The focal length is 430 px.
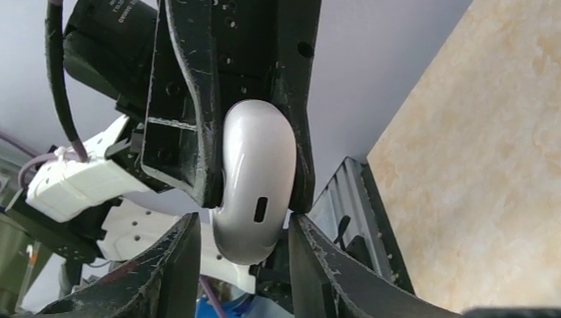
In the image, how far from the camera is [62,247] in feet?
1.60

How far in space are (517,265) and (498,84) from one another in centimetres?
21.4

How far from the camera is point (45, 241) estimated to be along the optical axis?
1.571 feet

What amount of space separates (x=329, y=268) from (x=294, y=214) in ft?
0.15

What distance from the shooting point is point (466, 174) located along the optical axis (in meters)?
0.48

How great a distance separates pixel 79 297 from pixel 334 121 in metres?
0.72

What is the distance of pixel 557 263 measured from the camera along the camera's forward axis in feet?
1.10

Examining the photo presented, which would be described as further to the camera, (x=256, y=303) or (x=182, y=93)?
(x=256, y=303)

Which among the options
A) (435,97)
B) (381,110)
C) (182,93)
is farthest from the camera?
(381,110)

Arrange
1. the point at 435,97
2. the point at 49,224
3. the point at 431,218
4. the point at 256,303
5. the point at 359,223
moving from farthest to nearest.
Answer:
the point at 256,303 > the point at 359,223 > the point at 435,97 > the point at 431,218 > the point at 49,224

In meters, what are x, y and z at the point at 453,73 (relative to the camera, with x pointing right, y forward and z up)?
(0.229, 0.585, 0.113)

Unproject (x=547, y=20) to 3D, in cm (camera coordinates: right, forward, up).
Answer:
(27.4, 45.6, 14.2)

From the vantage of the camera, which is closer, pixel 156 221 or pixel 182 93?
pixel 182 93

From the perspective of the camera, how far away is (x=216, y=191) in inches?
5.25

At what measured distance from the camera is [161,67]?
0.633 ft

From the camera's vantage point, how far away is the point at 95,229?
492 millimetres

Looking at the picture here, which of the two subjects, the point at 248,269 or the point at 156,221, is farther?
the point at 156,221

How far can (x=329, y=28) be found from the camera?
696mm

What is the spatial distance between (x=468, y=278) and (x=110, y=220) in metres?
0.39

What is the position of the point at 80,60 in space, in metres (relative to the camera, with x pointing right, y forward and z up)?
(-0.121, 0.252, 0.059)

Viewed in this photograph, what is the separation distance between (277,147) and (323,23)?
60.6 cm

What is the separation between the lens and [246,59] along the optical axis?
207mm

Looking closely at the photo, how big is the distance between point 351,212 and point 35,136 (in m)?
0.59
